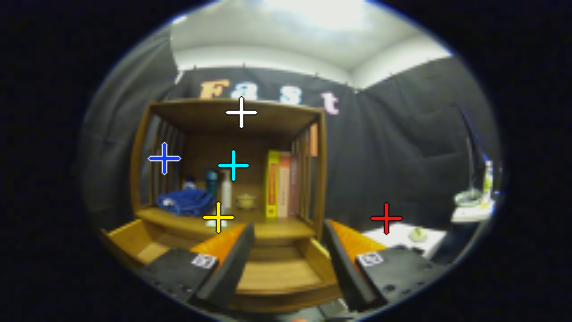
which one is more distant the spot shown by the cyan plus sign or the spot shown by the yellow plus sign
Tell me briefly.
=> The spot shown by the cyan plus sign is the farther one.
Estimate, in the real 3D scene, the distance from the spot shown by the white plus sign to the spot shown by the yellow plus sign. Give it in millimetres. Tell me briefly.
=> roughly 382mm
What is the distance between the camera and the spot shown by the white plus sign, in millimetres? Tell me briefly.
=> Close to 416mm.
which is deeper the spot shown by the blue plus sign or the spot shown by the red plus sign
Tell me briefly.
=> The spot shown by the red plus sign, it's more distant.
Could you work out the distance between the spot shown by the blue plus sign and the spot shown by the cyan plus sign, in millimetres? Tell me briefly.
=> Roughly 327mm.
